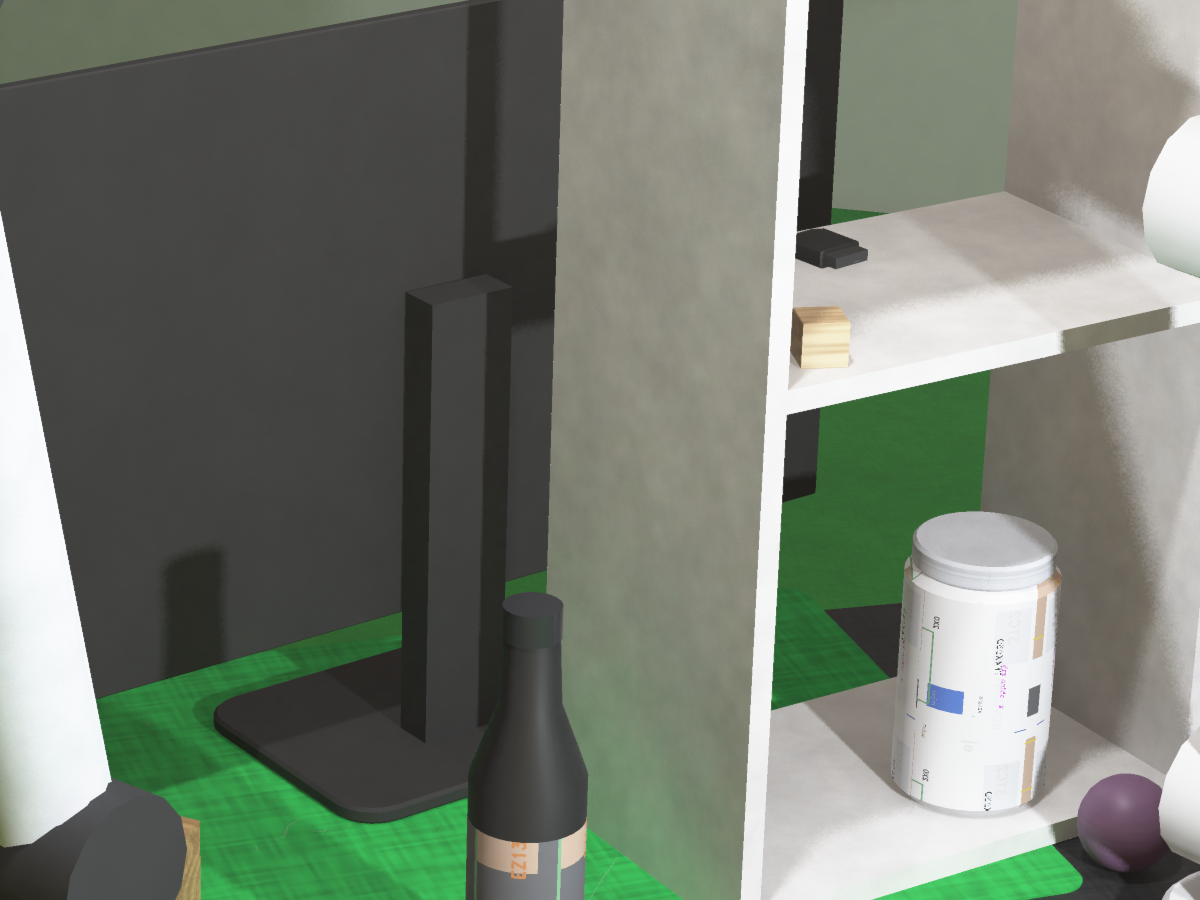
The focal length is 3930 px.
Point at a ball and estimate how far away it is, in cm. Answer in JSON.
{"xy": [1122, 823], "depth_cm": 214.7}
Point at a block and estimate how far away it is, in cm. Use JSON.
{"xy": [820, 337], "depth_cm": 200.2}
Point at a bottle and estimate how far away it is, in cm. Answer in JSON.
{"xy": [528, 770], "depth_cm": 193.6}
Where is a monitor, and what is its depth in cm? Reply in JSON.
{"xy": [317, 364], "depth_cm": 216.6}
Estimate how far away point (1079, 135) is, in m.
2.21
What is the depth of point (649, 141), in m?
2.02
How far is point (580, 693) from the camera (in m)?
2.18
